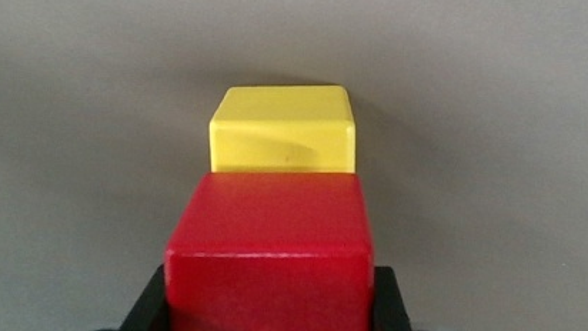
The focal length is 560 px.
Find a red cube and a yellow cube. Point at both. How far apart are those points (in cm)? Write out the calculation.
Red cube: at (270, 286), depth ~ 13.3 cm
Yellow cube: at (281, 129), depth ~ 18.9 cm
Gap across the image ~ 3.4 cm
Depth gap = 18.9 - 13.3 = 5.6 cm
Distance = sqrt(gap across the image**2 + depth gap**2) = sqrt(3.4**2 + 5.6**2) = 6.6 cm
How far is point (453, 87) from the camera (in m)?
0.234
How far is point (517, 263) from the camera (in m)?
0.255
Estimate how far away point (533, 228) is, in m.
0.251
